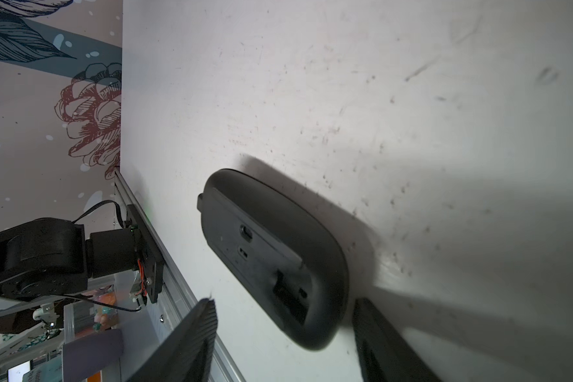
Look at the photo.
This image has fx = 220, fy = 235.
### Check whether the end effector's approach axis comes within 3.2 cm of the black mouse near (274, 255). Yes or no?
yes

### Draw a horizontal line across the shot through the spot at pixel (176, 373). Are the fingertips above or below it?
above

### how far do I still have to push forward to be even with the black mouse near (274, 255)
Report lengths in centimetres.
1.3

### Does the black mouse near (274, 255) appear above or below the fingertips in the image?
above

